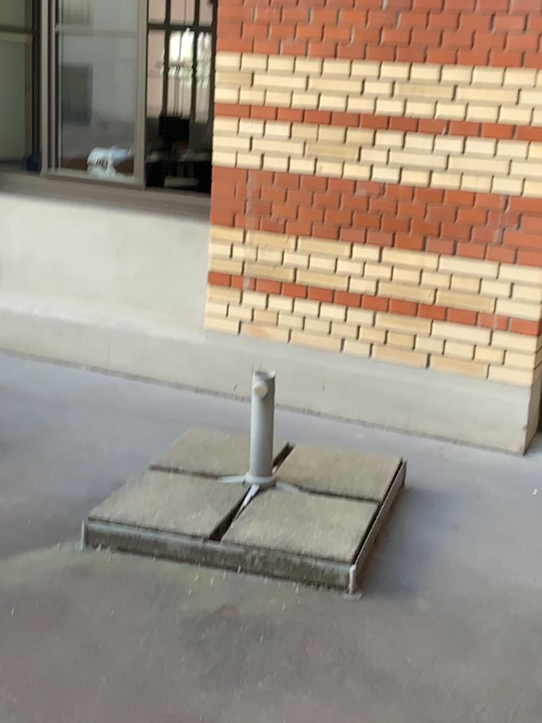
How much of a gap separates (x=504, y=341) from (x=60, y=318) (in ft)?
7.49

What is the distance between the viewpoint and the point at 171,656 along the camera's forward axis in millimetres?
2549

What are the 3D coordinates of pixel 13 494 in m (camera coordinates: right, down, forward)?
(-0.87, 0.45, 3.46)

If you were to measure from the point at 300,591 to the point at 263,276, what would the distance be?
190 centimetres

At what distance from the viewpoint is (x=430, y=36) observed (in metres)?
3.89

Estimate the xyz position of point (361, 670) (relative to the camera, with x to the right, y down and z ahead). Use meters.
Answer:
(0.23, 0.77, 2.51)

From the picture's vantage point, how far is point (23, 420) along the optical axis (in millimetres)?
4173

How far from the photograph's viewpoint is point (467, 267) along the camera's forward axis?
4013mm

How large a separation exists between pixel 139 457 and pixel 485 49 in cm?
210

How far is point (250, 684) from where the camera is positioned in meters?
2.45

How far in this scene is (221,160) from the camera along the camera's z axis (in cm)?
443

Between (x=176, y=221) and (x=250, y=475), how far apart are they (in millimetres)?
1811

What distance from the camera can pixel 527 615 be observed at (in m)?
2.80

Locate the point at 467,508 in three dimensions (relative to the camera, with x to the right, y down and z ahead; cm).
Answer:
(70, 52, 350)

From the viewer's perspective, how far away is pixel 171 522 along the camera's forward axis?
3114 millimetres

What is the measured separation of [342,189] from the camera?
4.20 m

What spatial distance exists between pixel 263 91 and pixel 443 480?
185 cm
